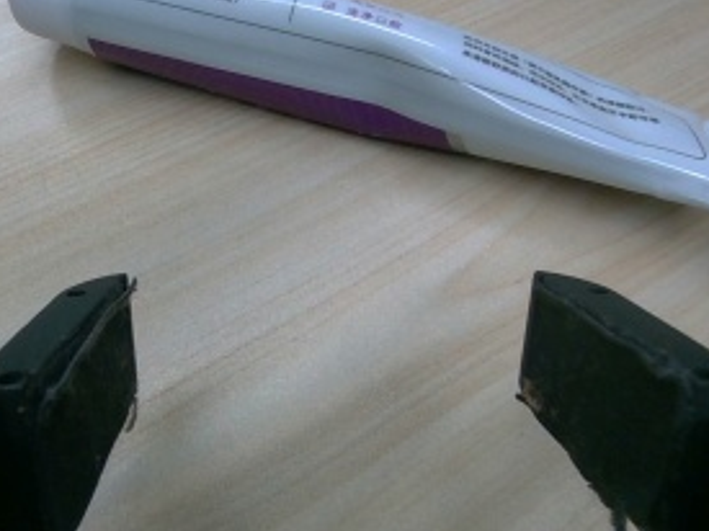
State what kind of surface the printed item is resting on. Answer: A light wood-grain surface
Not the pixel distance, the real one: how far is the toothpaste tube at [385, 65] from pixel [439, 264]? Measure in centimeters. Just the number. Answer: 5.2
nearer the camera? pixel [658, 480] or the toothpaste tube at [385, 65] Answer: pixel [658, 480]
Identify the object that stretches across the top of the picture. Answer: It is a white and purple squeeze tube, which looks like toothpaste.
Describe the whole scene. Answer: A white tube with a purple stripe and printed text lies across the top of the view on a light wood-grain surface. Two dark, worn gripper fingers reach in from the lower left and lower right, with nothing between them.
Given 18 cm, is pixel [106, 212] nearer the camera than that? Yes or no? Answer: yes
How far from the camera would you say pixel [439, 264] is? Measure in centimeters. Just the number. Answer: 14.4
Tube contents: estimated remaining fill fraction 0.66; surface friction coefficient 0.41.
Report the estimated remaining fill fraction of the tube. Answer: 0.66
